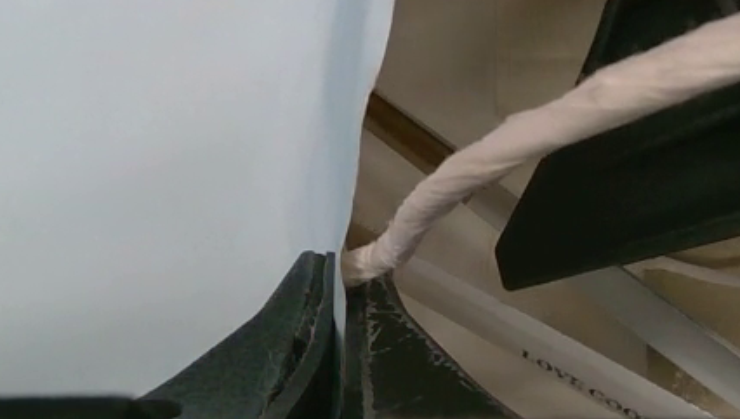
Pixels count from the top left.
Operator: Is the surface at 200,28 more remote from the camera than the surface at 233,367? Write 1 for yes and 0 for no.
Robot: 1
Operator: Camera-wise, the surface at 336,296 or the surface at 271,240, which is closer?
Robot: The surface at 336,296.
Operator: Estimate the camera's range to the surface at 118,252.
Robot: 7.8 inches.
